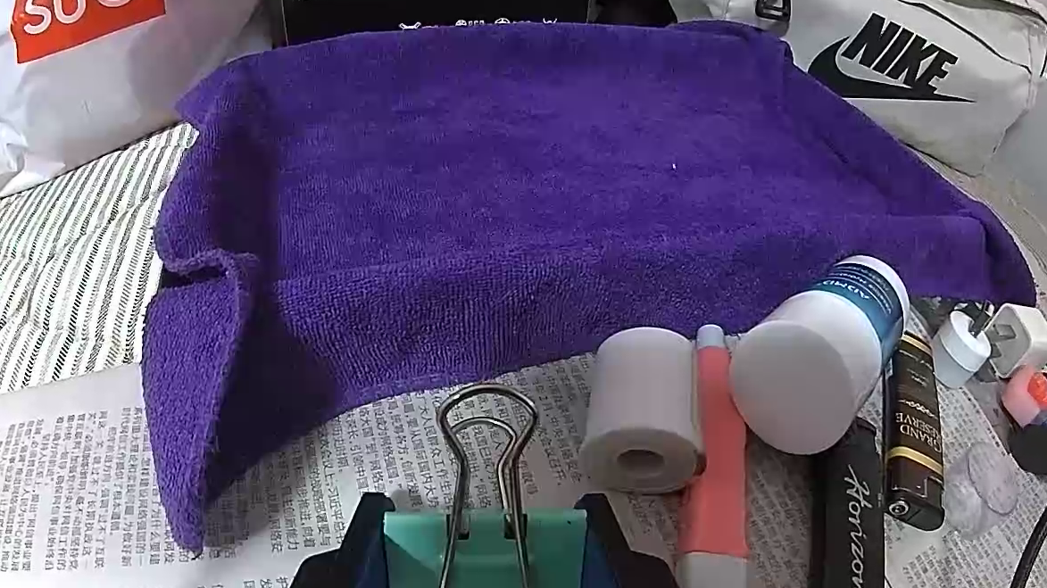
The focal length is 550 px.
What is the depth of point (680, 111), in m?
0.265
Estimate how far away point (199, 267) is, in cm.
11.8
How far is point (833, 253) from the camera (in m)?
0.148
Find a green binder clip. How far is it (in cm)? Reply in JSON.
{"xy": [484, 577], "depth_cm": 10.8}
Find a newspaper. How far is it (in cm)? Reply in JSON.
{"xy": [73, 519], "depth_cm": 11.5}
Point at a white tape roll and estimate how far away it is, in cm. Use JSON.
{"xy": [640, 412], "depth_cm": 11.5}
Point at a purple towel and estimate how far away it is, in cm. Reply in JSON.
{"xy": [537, 198], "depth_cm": 20.0}
